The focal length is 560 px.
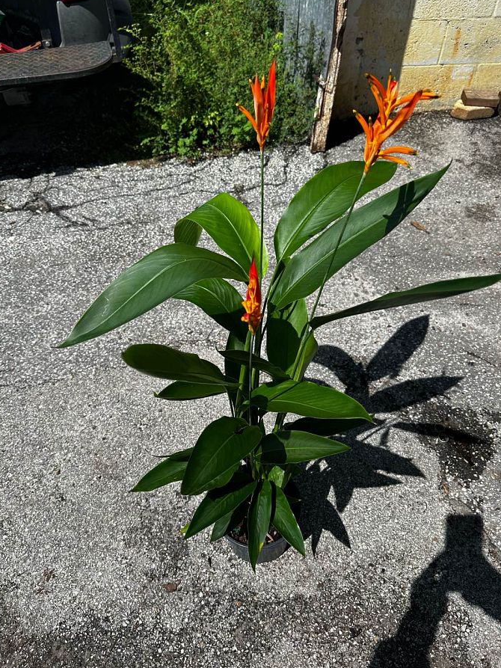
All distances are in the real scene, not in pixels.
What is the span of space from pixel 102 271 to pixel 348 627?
8.20ft

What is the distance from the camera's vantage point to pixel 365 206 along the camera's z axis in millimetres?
1746

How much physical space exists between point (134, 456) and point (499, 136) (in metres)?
4.01

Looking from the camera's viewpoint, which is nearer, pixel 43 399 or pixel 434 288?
pixel 434 288

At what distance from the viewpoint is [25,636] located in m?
2.06

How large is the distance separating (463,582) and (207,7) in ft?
17.8

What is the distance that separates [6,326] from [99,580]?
1.71m

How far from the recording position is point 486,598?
2139 mm

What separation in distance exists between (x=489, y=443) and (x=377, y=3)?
3.47 metres

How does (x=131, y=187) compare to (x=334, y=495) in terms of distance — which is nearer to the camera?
(x=334, y=495)

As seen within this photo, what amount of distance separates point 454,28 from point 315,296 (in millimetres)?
2770

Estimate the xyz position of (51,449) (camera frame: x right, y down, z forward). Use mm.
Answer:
(-935, 542, 2657)

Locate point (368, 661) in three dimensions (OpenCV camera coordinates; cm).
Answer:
(40, 113, 198)

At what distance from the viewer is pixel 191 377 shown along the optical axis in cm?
156

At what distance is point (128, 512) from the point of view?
2407mm

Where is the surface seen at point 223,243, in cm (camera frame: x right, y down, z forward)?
(-9, -30, 187)

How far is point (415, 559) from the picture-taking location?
2247 mm

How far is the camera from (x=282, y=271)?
1.96 metres

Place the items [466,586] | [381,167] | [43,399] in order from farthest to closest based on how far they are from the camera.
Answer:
[43,399], [466,586], [381,167]

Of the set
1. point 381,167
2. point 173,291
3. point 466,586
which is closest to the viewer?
point 173,291

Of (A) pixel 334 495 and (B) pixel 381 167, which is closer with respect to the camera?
(B) pixel 381 167

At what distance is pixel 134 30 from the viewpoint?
4.50 m

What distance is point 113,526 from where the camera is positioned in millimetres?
2361
